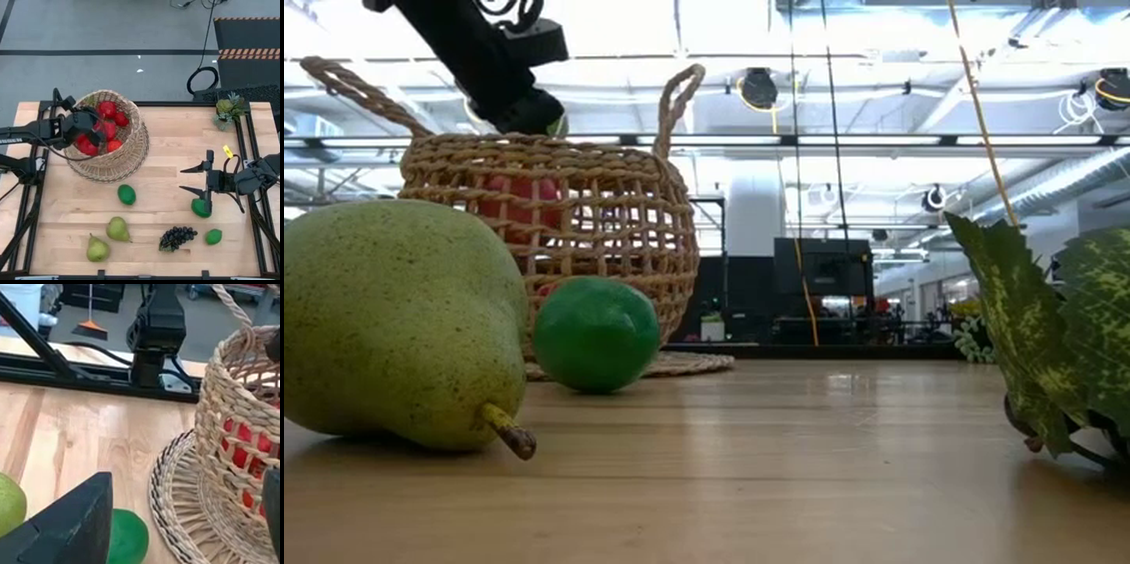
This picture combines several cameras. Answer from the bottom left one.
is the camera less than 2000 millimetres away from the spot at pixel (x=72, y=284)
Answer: nope
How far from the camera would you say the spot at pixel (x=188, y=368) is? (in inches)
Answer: Approximately 31.5 inches.
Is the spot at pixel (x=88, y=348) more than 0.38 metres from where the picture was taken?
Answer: yep
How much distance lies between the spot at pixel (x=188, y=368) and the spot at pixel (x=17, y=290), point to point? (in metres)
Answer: That's roughly 1.707 metres.
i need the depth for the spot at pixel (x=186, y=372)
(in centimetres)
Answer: 77.5 centimetres, roughly.
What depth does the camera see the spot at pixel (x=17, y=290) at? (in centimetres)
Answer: The camera is 217.5 centimetres from the spot at pixel (x=17, y=290).
